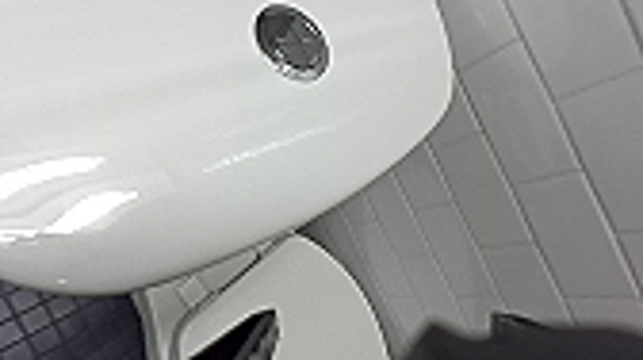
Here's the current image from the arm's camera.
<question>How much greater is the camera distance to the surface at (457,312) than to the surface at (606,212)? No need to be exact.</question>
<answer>In this image, the surface at (457,312) is behind the surface at (606,212) by roughly 0.19 m.</answer>
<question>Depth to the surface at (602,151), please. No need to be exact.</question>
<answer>In this image, the depth of the surface at (602,151) is roughly 0.34 m.</answer>
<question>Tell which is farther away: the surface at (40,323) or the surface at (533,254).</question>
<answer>Measured from the camera, the farther of the surface at (40,323) and the surface at (533,254) is the surface at (40,323).</answer>
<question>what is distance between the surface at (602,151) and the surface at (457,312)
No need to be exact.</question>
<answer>The surface at (602,151) and the surface at (457,312) sit about 0.32 m from each other.</answer>
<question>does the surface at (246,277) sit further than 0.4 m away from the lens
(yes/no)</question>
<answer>Yes</answer>
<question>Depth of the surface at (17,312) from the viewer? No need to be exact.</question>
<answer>The camera depth at the surface at (17,312) is 0.75 m.</answer>
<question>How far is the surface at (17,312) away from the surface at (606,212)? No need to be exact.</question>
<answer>Measured in 3D, the distance from the surface at (17,312) to the surface at (606,212) is 1.07 m.</answer>
